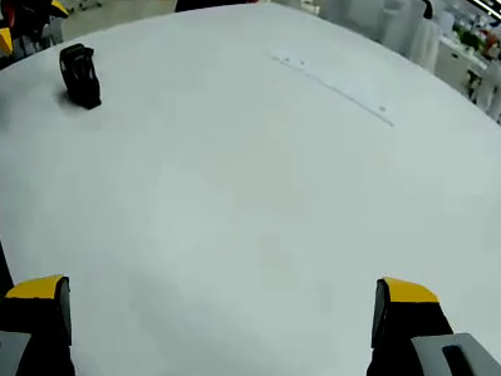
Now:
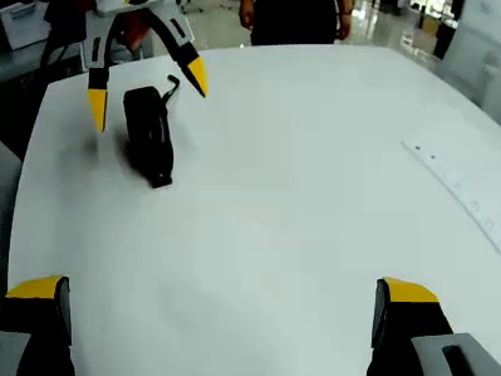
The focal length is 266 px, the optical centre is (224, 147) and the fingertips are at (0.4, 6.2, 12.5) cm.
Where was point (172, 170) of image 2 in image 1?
[100, 96]
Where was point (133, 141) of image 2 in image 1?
[69, 87]
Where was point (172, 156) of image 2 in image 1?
[99, 87]
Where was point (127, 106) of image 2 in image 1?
[66, 62]
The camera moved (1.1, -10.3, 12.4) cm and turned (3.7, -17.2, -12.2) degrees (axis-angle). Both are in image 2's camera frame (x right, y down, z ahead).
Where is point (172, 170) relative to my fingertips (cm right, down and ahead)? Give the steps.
Match in image 1: (100, 96)
Lens distortion: too large to triangulate
Depth ≈ 29.5 cm
Right of the camera = (x - centre x) × depth / focal length = (172 - 224) × 29.5 / 266 = -5.8 cm
Down from the camera = (y - centre y) × depth / focal length = (170 - 147) × 29.5 / 266 = 2.6 cm
Offset = (right, down, depth) - fingertips = (-5.8, 2.6, 29.5) - (0.4, 6.2, 12.5) = (-6.2, -3.6, 17.0) cm
Is that point where the fingertips would close? no
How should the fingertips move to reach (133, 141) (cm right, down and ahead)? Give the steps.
Match in image 1: (69, 87)
Lens distortion: too large to triangulate
Depth ≈ 30.3 cm
Right of the camera ≈ -10.8 cm
Down from the camera ≈ -0.7 cm
Offset = (right, down, depth) - fingertips = (-10.8, -0.7, 30.3) - (0.4, 6.2, 12.5) = (-11.2, -6.9, 17.8) cm
Is that point where the fingertips would close? no
